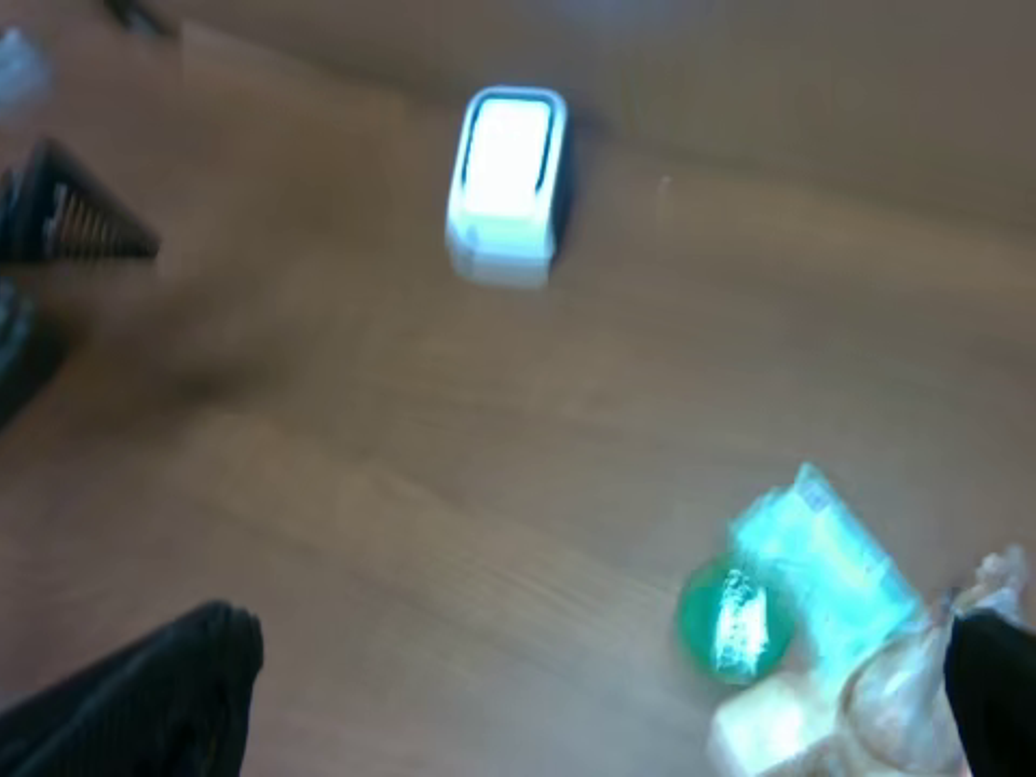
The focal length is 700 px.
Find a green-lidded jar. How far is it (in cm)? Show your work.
Position in the image: (734, 616)
Endpoints: (683, 592), (785, 653)
Size in pixels = √((785 − 683)² + (653 − 592)²) = 119 px
Actual size ≈ 6.4 cm
Depth = focal length × actual size / size in pixels = 700 × 6.4 / 119 = 37.6 cm
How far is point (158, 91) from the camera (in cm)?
80.3
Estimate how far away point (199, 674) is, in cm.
7.9
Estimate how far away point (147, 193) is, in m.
0.728
